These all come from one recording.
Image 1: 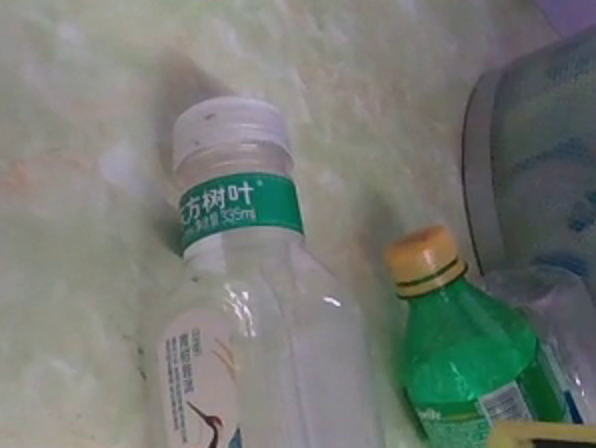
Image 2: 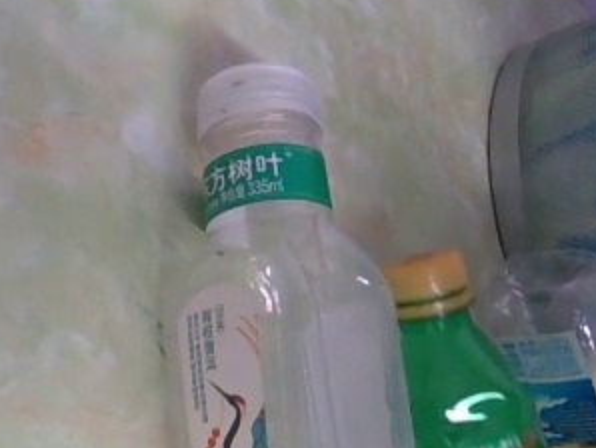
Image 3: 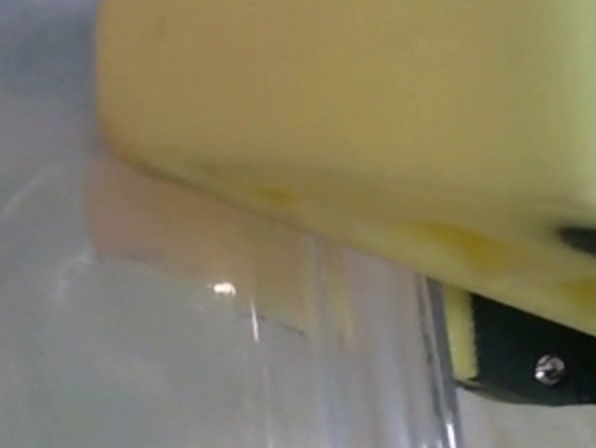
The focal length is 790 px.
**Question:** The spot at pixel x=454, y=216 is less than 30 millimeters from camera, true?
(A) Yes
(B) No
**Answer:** (B)

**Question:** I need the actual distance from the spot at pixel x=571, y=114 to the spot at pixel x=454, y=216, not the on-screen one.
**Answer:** 9 millimeters

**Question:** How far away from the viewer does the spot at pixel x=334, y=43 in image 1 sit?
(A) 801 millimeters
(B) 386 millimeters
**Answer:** (B)

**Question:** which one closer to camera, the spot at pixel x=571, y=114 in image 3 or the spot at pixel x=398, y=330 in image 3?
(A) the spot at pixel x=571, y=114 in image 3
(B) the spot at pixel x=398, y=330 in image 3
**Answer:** (A)

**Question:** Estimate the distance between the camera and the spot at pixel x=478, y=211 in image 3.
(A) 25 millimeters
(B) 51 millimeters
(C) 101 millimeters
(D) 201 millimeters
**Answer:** (B)

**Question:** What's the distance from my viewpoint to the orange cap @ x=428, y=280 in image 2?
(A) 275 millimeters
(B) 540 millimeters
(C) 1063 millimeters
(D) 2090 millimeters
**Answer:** (A)

